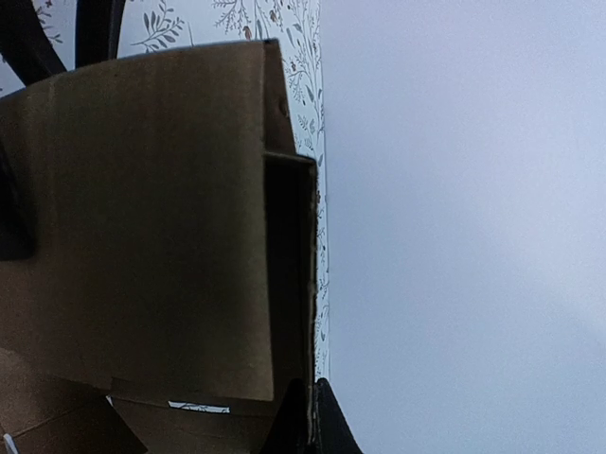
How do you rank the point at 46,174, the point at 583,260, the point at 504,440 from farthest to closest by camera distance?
the point at 504,440 > the point at 583,260 > the point at 46,174

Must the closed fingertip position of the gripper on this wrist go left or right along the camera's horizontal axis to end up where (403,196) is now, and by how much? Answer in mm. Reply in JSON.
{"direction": "right", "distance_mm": 146}

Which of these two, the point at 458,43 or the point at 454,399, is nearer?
the point at 458,43

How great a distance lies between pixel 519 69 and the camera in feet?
1.246

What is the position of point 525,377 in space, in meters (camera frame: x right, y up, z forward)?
(0.371, -0.257, 0.413)

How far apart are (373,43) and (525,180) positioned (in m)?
0.316

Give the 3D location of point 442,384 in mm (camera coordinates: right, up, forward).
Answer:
(232, -269, 465)

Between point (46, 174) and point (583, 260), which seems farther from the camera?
point (583, 260)

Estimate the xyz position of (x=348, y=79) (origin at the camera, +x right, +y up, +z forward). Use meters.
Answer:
(0.070, 0.230, 0.474)

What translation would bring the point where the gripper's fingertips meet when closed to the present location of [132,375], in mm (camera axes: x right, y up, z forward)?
(-38, 20, -36)

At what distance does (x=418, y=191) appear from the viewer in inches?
17.99

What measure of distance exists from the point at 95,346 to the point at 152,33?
192mm

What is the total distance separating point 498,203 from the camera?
417 millimetres

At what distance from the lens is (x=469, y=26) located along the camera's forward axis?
0.397m

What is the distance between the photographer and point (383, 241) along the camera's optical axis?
0.481 metres

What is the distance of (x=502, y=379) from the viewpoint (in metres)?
0.428

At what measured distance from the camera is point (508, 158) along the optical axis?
404 mm

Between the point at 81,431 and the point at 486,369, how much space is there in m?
0.542

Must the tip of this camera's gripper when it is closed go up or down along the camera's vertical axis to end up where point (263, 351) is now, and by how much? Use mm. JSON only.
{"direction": "up", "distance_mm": 29}

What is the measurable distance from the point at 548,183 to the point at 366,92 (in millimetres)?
315

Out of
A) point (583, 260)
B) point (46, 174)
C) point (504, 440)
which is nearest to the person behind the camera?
point (46, 174)

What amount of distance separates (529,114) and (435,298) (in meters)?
0.320

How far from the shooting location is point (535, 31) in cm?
35.8

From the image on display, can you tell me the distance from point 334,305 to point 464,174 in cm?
28.9

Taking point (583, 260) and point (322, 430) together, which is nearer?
point (322, 430)

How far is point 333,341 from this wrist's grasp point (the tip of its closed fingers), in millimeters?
455

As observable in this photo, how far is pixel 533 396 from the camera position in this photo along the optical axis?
407 millimetres
